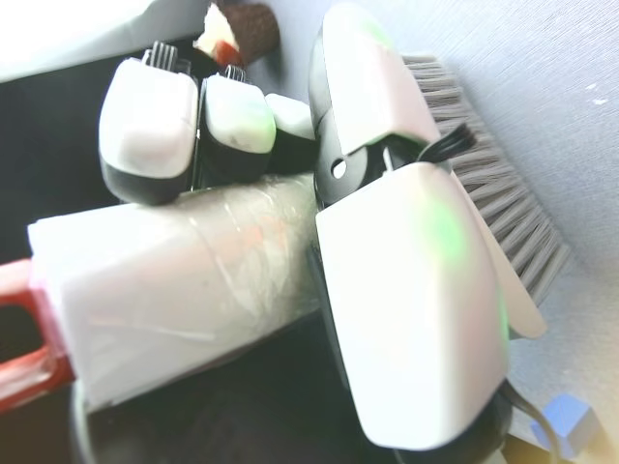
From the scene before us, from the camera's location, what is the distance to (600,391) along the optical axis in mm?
208

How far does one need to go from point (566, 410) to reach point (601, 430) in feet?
0.098

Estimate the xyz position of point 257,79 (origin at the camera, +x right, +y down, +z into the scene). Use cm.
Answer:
(-7.3, -21.6, 40.5)

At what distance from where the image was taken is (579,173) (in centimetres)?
15.7

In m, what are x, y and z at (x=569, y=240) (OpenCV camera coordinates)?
(0.154, 0.000, 0.178)

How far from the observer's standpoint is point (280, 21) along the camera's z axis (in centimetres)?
30.2

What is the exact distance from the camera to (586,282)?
0.182 m

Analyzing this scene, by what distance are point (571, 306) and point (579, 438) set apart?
0.106 m

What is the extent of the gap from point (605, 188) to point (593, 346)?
0.378 ft

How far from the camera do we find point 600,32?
0.125 meters

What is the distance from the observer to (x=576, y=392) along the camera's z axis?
0.226 metres

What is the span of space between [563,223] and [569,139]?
51mm

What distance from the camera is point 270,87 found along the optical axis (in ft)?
1.271

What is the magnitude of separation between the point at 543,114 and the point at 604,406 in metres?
0.216

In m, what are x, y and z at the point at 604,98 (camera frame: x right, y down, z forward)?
(0.135, -0.066, 0.134)

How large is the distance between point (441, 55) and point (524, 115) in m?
0.064

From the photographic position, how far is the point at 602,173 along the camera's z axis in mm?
149

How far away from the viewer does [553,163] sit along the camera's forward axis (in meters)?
0.165
